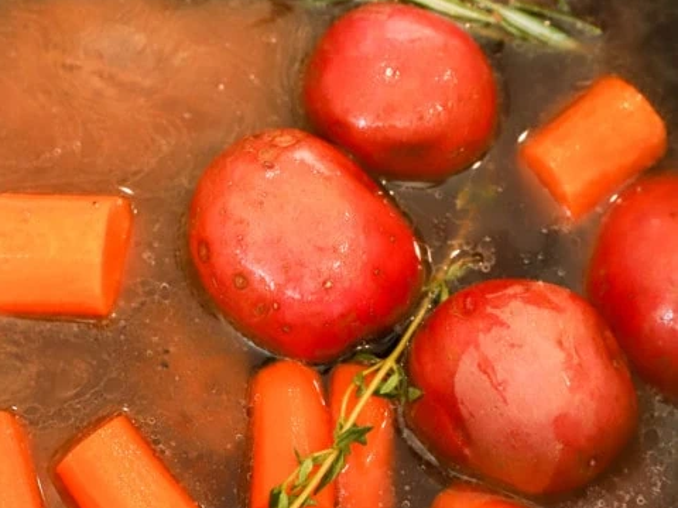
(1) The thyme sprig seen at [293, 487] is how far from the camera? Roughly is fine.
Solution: Its depth is about 43 centimeters.
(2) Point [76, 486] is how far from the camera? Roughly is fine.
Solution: Its depth is about 44 centimeters.
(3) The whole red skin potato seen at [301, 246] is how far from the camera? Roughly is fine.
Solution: Its depth is about 44 centimeters.
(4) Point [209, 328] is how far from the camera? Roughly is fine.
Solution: Its depth is about 46 centimeters.
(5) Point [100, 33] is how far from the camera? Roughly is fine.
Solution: Its depth is about 50 centimeters.
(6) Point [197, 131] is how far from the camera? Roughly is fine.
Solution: Its depth is about 49 centimeters.
